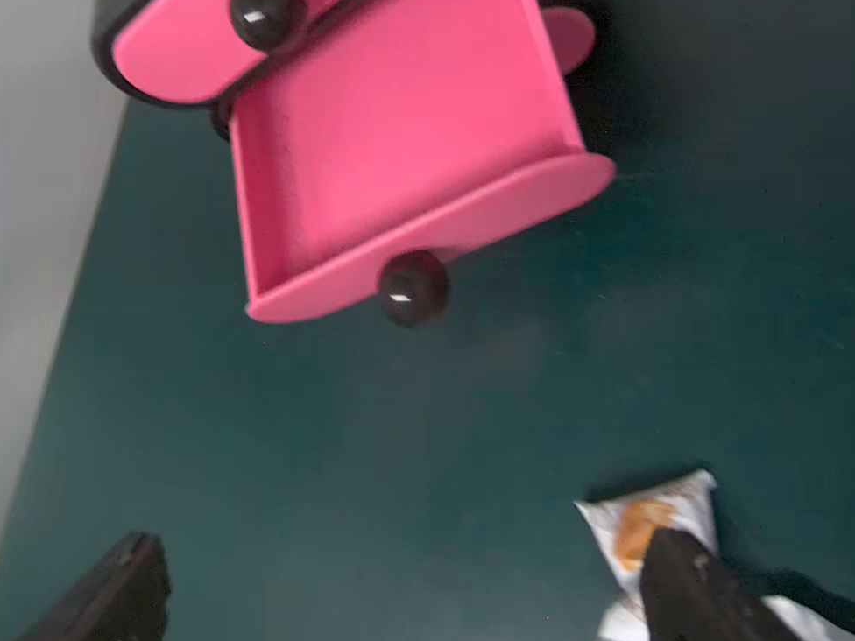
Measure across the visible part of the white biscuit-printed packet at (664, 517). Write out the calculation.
Real size ≈ 4.9 cm
Endpoints: (602, 551), (710, 492)
Apparent size = √((710 - 602)² + (551 - 492)²) = 123 px
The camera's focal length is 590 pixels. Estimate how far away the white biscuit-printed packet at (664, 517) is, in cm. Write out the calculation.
Distance from the camera = focal length × real size / apparent size = 590 × 4.9 / 123 = 23.5 cm
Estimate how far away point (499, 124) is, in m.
0.237
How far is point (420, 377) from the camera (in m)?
0.328
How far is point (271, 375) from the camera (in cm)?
40.2
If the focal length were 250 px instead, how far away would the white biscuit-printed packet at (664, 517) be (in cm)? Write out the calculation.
Distance from the camera = focal length × real size / apparent size = 250 × 4.9 / 123 = 10.0 cm
